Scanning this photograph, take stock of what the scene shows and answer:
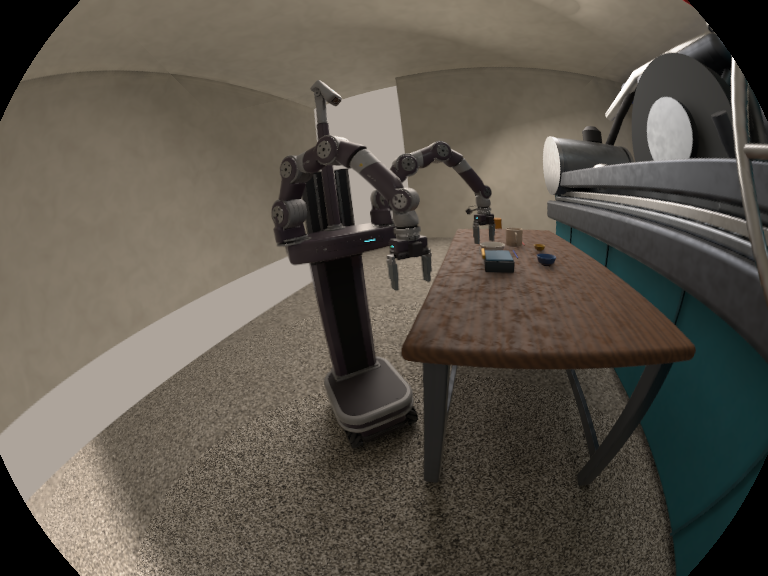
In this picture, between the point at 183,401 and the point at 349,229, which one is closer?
the point at 349,229

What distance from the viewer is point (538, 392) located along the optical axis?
126.1 cm

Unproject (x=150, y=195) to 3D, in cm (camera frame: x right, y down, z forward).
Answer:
(-379.4, -150.3, 264.4)

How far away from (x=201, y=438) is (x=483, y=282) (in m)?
1.818

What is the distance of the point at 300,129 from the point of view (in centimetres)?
603.9

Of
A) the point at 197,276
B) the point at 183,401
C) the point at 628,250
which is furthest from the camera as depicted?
the point at 197,276

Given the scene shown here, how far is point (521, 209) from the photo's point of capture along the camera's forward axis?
5257mm

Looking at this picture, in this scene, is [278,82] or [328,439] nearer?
[328,439]

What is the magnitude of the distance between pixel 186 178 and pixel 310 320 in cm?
367.3

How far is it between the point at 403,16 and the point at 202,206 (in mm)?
4933

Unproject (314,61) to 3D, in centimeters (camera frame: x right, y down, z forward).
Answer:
(-146.1, -476.2, 364.2)

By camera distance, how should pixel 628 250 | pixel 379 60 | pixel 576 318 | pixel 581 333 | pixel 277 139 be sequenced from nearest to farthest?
1. pixel 581 333
2. pixel 576 318
3. pixel 628 250
4. pixel 379 60
5. pixel 277 139

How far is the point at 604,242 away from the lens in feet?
4.200

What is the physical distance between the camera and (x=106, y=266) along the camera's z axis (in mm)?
2051

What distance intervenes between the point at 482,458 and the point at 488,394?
462 millimetres

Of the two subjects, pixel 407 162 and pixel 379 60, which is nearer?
pixel 407 162

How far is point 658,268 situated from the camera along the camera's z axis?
0.682m

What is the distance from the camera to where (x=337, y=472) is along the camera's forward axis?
972mm

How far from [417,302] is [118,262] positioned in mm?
4400

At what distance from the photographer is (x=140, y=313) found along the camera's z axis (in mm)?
2647

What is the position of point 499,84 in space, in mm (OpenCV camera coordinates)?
(2772, -4885, 4208)

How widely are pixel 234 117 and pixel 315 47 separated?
7.473ft

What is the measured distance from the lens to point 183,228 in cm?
337.4
